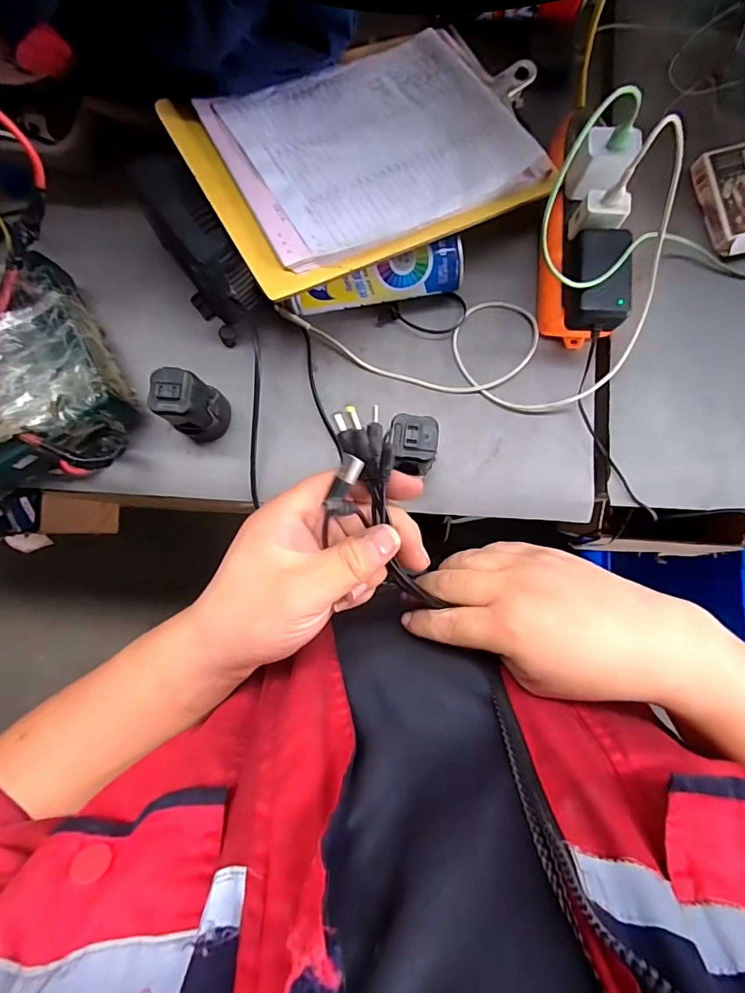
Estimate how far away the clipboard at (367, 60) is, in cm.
40.5
